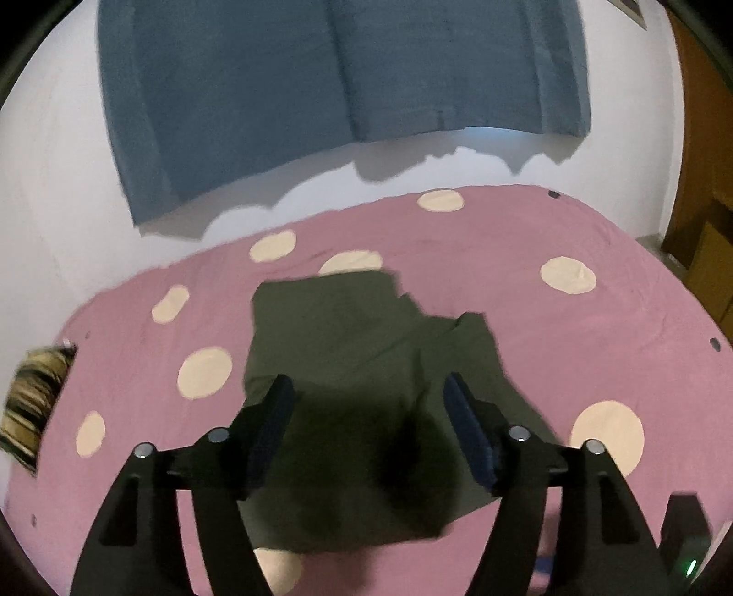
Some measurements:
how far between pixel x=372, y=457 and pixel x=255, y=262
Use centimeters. approx 43.5 centimetres
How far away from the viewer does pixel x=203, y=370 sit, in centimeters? Close to 35.1 centimetres.
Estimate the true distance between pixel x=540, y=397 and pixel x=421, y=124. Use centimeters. ~63.1 centimetres
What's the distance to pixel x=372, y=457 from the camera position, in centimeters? Depth: 21.8 centimetres.
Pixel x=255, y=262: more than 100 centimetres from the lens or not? no
